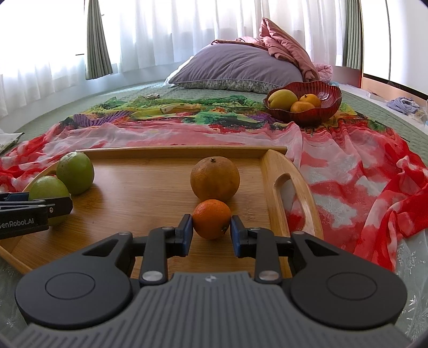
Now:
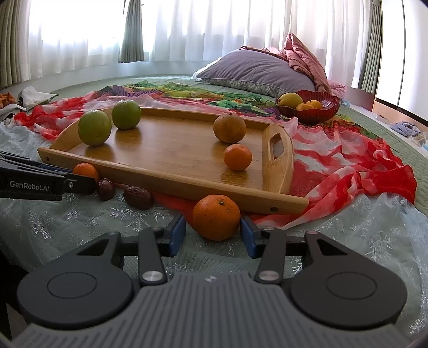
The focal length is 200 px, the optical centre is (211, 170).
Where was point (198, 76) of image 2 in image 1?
[170, 82]
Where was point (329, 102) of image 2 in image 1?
[327, 94]
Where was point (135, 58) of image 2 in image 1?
[103, 72]
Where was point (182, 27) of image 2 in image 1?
[147, 31]
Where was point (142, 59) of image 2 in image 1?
[111, 72]
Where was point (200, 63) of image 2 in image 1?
[171, 65]
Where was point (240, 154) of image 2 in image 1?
hidden
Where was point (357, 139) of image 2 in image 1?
[371, 140]
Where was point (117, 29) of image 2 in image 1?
[79, 46]
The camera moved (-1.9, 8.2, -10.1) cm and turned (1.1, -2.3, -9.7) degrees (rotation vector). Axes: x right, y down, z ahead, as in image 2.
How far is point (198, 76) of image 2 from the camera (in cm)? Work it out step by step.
Same point in image 1: (170, 82)
Lens distortion: too large to triangulate
Estimated depth ≈ 109.3 cm
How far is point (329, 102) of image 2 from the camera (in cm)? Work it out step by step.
Same point in image 1: (327, 94)
Lens distortion: too large to triangulate
Estimated depth ≈ 54.7 cm
